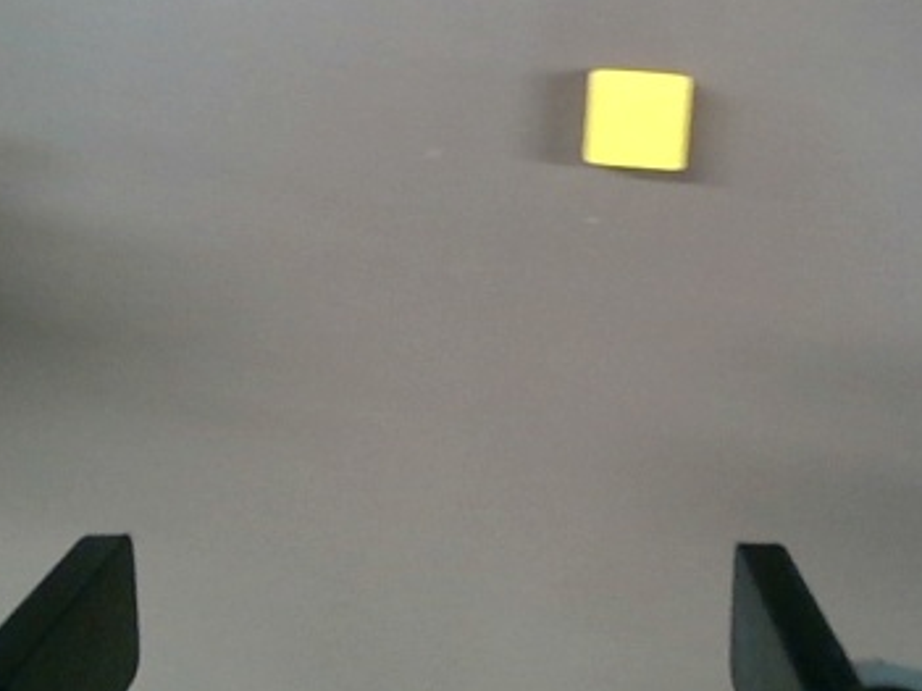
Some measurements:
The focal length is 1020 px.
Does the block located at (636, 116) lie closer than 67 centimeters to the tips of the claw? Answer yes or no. yes
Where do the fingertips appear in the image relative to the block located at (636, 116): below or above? below
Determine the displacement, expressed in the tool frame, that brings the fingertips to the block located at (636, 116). right 8.1 centimeters / up 5.9 centimeters / forward 38.3 centimeters
